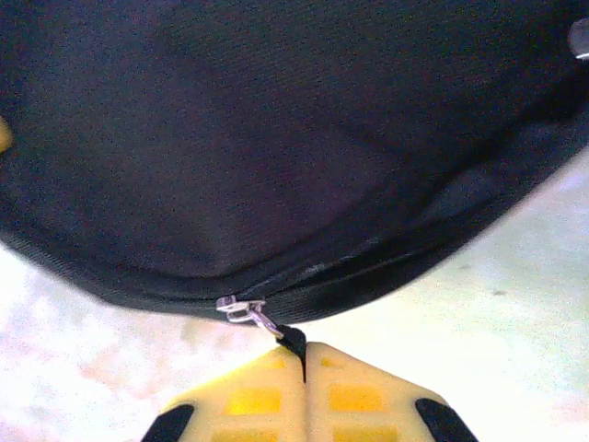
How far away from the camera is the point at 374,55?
16.0 centimetres

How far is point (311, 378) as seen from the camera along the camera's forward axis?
0.072 metres

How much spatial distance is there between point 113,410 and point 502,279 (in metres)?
0.216

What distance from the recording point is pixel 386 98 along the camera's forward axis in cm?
15.8

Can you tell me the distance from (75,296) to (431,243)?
0.204m

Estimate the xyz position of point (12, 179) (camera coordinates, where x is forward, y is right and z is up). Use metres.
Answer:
(0.177, -0.142, 0.021)

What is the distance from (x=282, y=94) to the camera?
16.5 centimetres

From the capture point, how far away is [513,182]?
144mm

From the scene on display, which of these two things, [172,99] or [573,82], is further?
[172,99]

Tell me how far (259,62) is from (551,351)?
178mm

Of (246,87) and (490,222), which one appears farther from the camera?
(246,87)

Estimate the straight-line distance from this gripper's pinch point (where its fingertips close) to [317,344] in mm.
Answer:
8

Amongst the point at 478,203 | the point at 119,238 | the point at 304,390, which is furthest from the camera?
the point at 119,238

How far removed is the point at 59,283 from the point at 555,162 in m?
0.271

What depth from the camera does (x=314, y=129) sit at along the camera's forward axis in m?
0.161

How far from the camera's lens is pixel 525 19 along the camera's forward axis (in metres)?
0.149

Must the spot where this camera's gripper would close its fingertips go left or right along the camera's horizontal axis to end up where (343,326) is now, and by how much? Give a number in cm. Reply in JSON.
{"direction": "right", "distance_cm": 2.0}

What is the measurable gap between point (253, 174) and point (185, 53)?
0.239ft

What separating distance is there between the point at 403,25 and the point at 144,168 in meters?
0.136

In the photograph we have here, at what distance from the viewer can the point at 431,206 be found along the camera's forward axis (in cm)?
13.6

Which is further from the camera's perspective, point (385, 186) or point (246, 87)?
point (246, 87)

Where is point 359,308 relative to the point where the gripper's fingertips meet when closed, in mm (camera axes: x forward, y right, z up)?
(74, 27, -4)

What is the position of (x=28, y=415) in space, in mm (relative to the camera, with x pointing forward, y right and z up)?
(221, -167, -121)

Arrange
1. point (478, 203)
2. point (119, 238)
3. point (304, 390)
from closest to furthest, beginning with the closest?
point (304, 390)
point (478, 203)
point (119, 238)

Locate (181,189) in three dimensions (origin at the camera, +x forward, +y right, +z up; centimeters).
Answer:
(16.5, -5.3, 1.5)

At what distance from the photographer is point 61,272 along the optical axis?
0.525ft

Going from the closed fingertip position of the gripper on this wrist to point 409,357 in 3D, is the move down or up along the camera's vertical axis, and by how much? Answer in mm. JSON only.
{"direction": "down", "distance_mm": 24}
